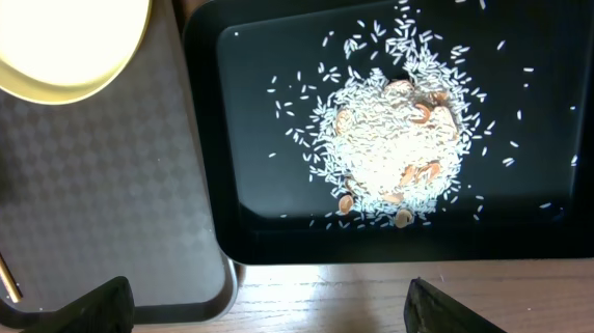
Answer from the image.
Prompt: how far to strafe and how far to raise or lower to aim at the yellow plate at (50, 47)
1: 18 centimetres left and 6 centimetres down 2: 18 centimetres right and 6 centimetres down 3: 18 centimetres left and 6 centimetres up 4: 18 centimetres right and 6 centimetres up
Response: 3

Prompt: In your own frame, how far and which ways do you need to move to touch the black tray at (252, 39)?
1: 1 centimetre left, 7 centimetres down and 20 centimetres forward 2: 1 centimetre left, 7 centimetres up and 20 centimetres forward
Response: 2

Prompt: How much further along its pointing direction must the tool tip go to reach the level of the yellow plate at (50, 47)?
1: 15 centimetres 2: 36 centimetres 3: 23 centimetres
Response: 3

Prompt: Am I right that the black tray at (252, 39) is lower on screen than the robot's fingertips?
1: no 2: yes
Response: 1

